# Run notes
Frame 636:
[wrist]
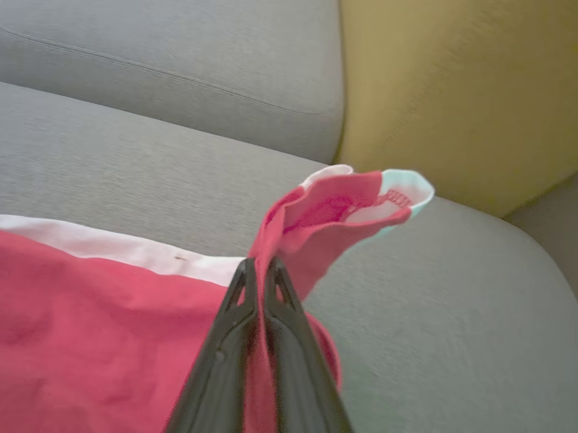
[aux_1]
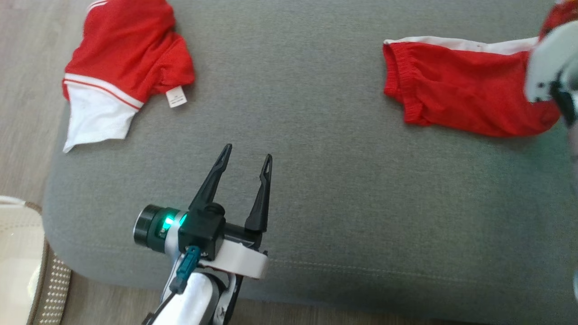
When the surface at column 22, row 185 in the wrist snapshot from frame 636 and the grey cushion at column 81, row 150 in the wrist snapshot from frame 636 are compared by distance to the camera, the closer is the surface at column 22, row 185 in the wrist snapshot from frame 636.
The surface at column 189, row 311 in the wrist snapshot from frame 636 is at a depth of 161 mm.
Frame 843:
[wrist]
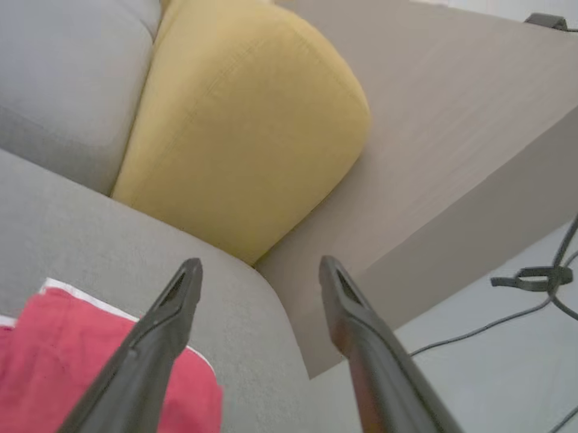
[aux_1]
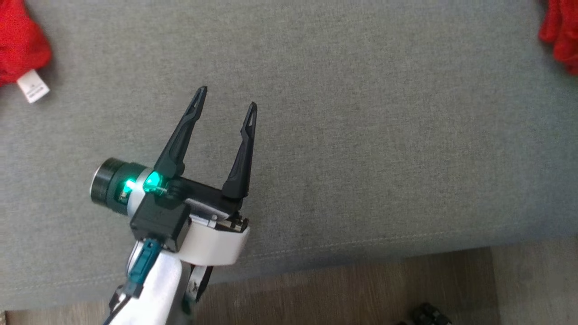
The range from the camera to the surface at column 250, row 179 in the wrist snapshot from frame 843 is 484 mm.
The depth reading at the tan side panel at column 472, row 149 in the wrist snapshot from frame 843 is 478 mm.
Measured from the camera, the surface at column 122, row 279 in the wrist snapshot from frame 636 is 160 mm away.
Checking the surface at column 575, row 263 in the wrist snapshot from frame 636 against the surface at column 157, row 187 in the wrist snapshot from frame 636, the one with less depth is the surface at column 157, row 187 in the wrist snapshot from frame 636.
